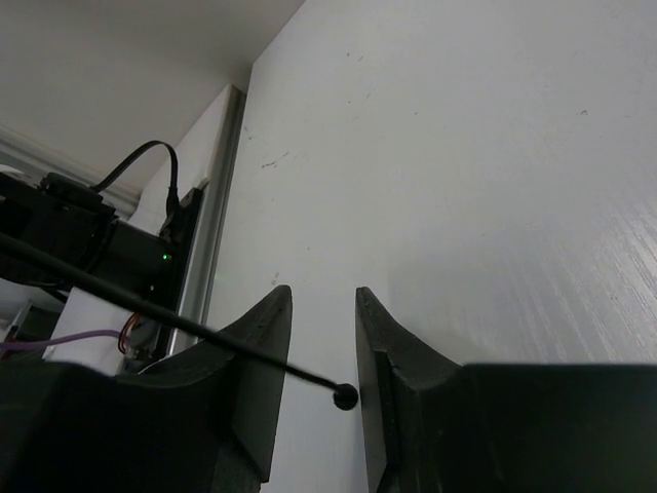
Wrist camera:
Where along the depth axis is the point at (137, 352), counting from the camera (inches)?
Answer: 14.1
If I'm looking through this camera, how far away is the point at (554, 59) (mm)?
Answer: 160
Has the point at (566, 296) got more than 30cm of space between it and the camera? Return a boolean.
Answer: false
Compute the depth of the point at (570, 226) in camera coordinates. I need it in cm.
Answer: 12.6
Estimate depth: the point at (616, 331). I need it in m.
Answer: 0.105
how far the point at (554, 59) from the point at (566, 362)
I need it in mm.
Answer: 120
